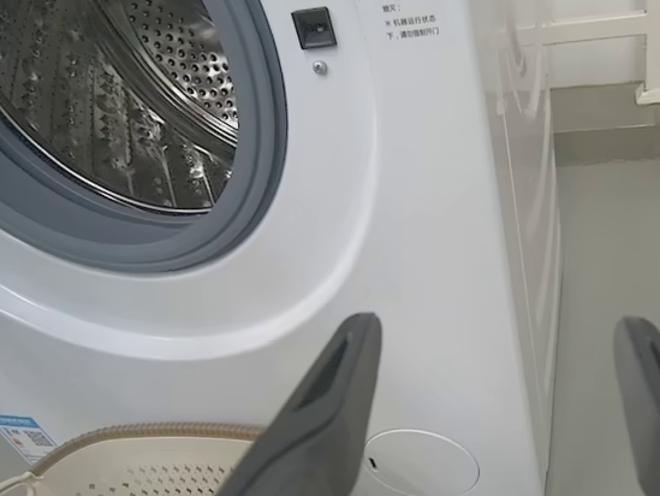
Compute the depth of the spot at pixel column 0, row 15 in camera coordinates.
Answer: 56.2 cm
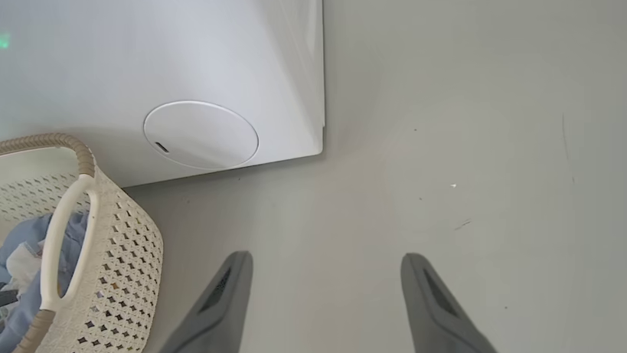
Compute the depth of the spot at pixel column 318, row 55 in camera coordinates.
Answer: 41.7 cm
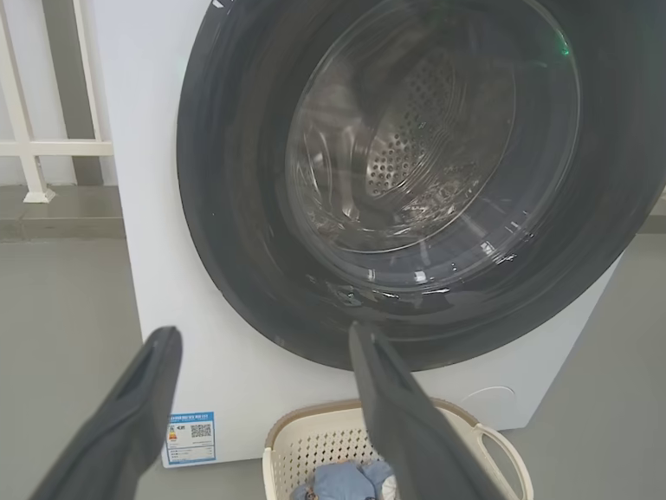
Compute the depth of the white washing machine at column 236, row 373 in camera coordinates.
Answer: 49.2 cm
